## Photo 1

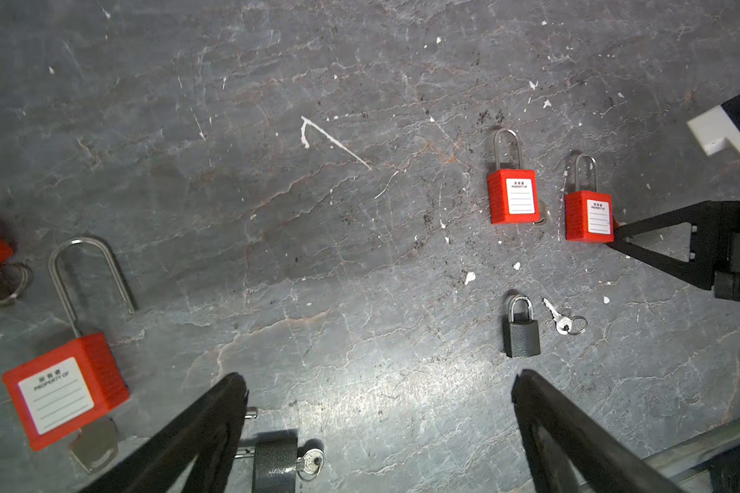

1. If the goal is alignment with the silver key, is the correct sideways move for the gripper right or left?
right
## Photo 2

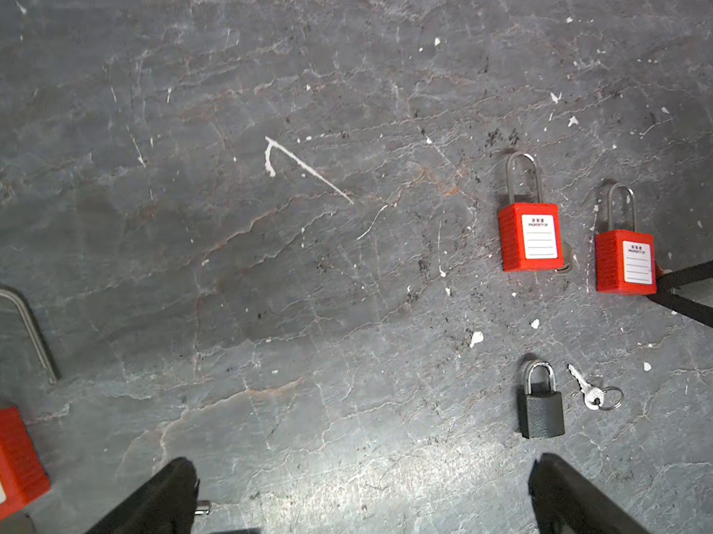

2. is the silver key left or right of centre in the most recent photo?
right
